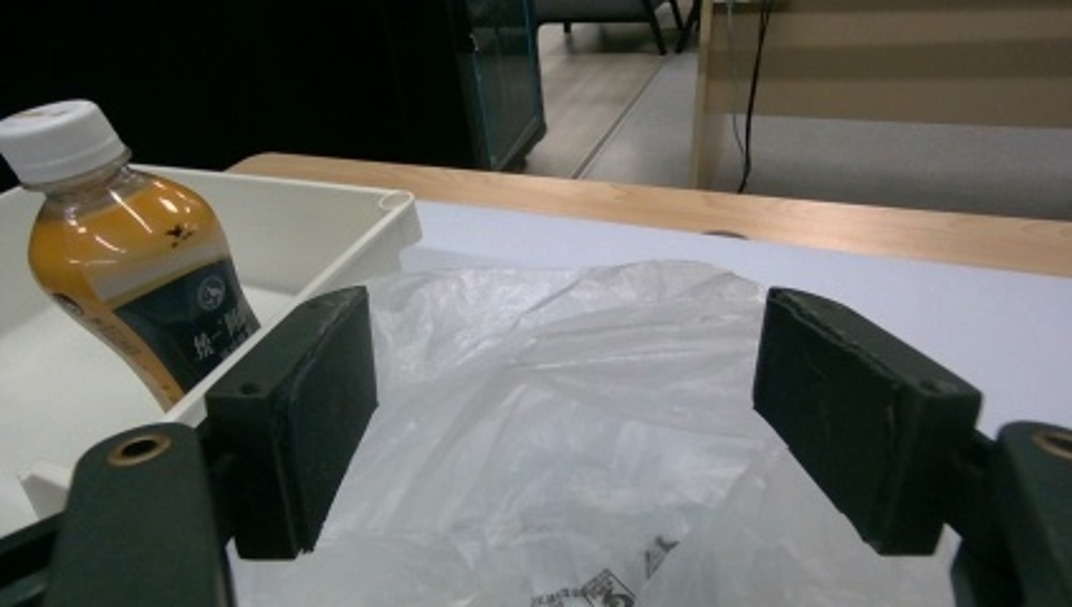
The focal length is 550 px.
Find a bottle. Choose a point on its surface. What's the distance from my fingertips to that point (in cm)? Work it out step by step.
Where the fingertips would meet: at (577, 345), depth ~ 11.2 cm
Bottle: at (132, 264), depth ~ 18.2 cm
Ahead = object depth - fingertip depth = 18.2 - 11.2 = 7.0 cm
Right of the fingertips ~ -14.3 cm
Down from the fingertips ~ -2.2 cm
Straight-line distance = sqrt(ahead**2 + right**2 + down**2) = sqrt(7.0**2 + (-14.3)**2 + (-2.2)**2) = 16.1 cm
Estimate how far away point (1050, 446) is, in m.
0.062
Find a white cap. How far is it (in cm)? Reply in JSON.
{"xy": [61, 142], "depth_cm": 16.7}
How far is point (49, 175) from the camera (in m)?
0.169
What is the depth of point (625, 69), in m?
2.859
